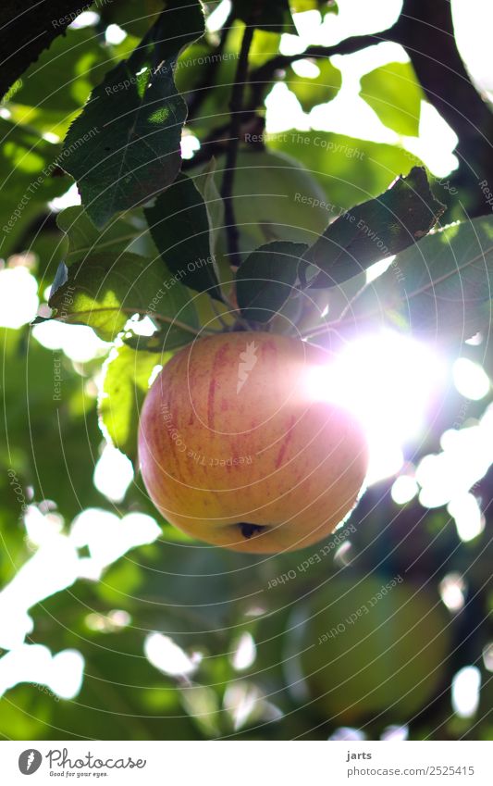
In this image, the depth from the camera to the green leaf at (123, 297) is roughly 38.8 cm.
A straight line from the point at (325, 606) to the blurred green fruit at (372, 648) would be 3.0 cm long.
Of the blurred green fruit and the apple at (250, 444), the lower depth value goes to the apple.
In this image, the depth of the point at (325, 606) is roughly 56.6 cm.
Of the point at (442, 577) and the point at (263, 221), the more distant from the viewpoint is the point at (442, 577).
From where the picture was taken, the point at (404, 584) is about 56.4 cm away.
